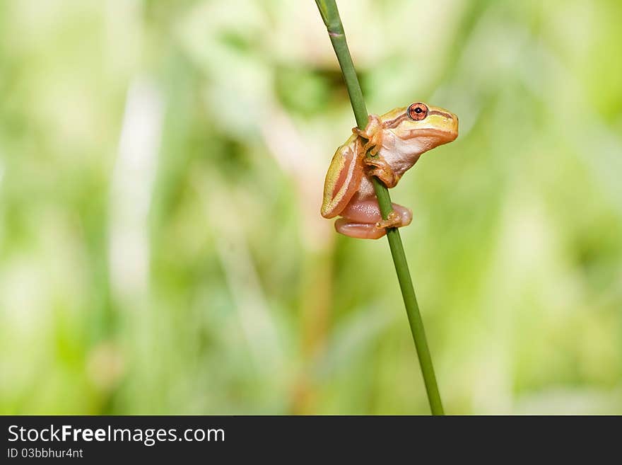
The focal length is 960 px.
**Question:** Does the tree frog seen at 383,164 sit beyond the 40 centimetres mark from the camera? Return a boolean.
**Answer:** False

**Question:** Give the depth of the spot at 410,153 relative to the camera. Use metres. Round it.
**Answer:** 0.20 metres.

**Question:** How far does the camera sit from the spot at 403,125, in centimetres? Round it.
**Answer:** 20 centimetres.

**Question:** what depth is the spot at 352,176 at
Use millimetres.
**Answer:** 197 millimetres.

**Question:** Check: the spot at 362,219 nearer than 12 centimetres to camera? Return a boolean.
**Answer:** False

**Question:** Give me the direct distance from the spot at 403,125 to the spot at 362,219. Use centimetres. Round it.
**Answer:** 2 centimetres.

